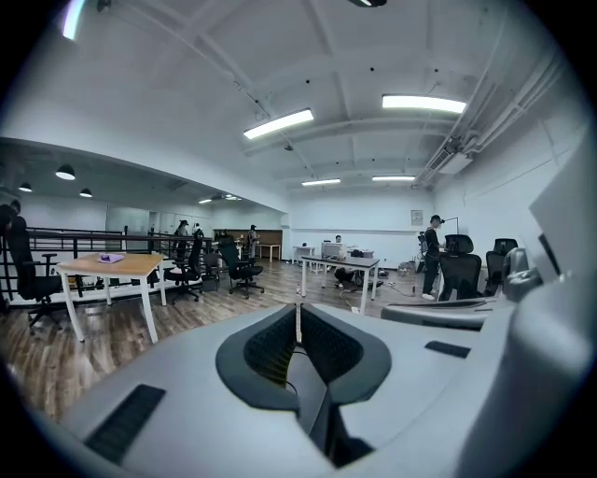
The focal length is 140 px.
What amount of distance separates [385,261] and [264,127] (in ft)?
17.35

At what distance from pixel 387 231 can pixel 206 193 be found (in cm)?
699.4

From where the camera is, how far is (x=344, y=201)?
5115 millimetres

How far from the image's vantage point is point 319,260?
2234mm

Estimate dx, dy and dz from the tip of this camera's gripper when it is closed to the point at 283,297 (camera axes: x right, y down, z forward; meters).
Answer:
(-0.257, 1.020, 2.239)

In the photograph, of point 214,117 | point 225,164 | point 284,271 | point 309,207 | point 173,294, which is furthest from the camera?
point 309,207

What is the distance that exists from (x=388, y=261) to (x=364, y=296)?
3.67 m

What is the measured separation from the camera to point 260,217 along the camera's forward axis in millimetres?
5719

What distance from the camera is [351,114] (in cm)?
215.6

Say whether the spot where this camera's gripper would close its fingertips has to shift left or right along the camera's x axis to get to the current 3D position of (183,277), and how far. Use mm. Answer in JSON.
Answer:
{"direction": "left", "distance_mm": 1683}

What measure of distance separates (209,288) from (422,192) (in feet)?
22.40

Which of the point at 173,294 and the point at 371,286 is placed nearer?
the point at 173,294

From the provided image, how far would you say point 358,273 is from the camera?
3.06 meters

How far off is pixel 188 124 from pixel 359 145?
384.8 centimetres

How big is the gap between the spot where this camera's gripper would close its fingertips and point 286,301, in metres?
2.34

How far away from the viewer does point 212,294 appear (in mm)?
2137

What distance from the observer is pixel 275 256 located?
608.7cm

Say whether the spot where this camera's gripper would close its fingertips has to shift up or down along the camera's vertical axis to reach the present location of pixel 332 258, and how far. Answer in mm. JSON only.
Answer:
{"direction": "down", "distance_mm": 315}

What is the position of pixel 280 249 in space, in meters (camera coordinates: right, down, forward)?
(-0.734, 0.586, 6.027)

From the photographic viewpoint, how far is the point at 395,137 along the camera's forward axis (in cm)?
249.0

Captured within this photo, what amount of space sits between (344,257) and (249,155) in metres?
3.51

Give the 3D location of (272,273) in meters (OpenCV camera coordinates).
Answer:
(-0.703, 1.062, 3.946)

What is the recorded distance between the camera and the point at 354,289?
275.9 centimetres

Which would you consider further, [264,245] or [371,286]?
[264,245]

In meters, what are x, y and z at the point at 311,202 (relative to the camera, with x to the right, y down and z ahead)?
(0.559, -1.387, 5.627)

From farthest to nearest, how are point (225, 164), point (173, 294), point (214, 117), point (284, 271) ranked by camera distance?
point (284, 271)
point (225, 164)
point (214, 117)
point (173, 294)

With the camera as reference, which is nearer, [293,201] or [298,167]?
[298,167]
